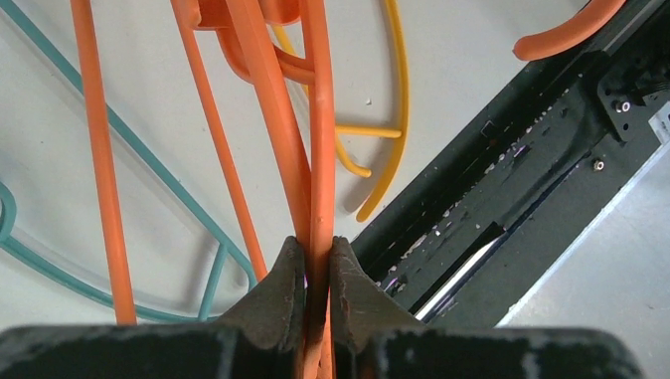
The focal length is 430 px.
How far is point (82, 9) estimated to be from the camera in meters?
0.241

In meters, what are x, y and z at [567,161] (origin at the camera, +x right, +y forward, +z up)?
(0.205, 0.382, 0.025)

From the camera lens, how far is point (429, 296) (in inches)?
14.24

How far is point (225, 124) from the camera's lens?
283 millimetres

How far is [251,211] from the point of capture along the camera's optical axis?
301mm

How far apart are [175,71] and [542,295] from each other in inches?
14.50

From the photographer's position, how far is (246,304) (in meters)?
0.086

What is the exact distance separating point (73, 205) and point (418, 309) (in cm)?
27.0

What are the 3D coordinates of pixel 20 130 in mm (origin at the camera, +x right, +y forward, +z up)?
(-186, 245, 35)

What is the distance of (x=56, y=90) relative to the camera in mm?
248

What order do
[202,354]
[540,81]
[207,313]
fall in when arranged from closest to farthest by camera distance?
[202,354] → [207,313] → [540,81]

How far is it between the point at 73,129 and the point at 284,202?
142 millimetres

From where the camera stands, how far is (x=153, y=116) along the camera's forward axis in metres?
0.268

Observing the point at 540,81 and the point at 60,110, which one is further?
the point at 540,81

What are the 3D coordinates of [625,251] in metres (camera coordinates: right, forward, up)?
(0.289, 0.428, -0.061)

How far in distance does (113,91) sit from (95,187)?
6.1cm

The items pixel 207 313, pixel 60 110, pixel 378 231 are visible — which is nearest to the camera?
pixel 60 110

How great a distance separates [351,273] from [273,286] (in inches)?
0.80

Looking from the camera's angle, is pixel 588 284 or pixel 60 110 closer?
pixel 60 110

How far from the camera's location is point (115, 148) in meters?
0.265

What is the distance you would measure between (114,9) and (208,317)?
0.689 feet

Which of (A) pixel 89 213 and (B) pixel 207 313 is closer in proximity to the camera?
(A) pixel 89 213

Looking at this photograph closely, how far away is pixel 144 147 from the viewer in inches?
10.60
